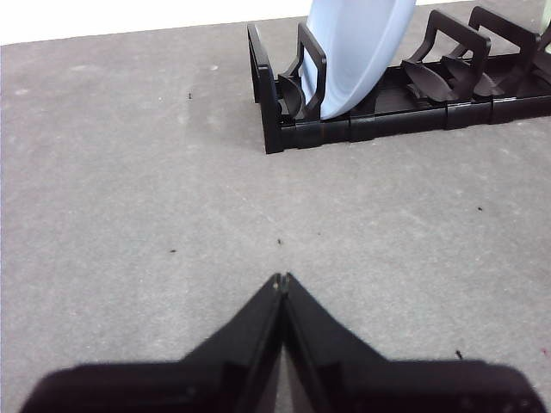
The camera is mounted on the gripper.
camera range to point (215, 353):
0.08 m
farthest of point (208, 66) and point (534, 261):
Point (208, 66)
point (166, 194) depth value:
0.32 m
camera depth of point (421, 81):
0.40 m
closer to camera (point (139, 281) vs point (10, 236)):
Point (139, 281)
